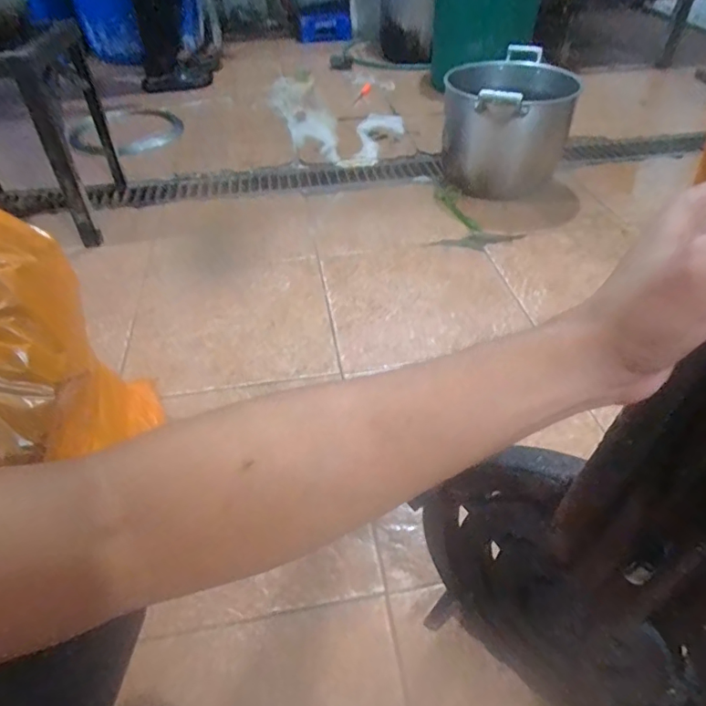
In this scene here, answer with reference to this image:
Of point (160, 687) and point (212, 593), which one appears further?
point (212, 593)

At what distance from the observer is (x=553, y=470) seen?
390 mm

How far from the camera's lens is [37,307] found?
1.558 ft

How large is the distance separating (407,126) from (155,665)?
1789 mm

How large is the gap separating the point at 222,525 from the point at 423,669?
0.46 m

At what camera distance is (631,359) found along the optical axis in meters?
0.21

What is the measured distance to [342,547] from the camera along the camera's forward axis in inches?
27.07

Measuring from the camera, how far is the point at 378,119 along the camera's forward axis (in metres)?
1.84

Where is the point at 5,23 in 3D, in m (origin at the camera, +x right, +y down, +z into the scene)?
(-0.654, -0.622, 0.974)

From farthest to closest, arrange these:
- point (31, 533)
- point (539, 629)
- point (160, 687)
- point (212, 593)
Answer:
point (212, 593), point (160, 687), point (539, 629), point (31, 533)

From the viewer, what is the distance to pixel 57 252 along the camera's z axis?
54.6cm

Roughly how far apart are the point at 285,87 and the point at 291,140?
1.737 ft

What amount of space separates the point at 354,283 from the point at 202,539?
3.065 ft

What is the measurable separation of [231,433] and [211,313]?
0.85 metres

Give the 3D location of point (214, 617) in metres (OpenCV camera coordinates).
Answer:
(-0.169, 0.325, 0.628)

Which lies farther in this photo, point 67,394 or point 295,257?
point 295,257

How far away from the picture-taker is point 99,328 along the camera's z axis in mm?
1121

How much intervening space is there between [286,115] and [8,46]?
1.08 metres

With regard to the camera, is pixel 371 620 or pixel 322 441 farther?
pixel 371 620

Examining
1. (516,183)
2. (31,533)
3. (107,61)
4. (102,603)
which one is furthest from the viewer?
(107,61)

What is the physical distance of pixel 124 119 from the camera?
1.90 m

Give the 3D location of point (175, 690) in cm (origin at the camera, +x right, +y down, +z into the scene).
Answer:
(-19.7, 37.5, 57.0)

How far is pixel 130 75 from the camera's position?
2.40 meters
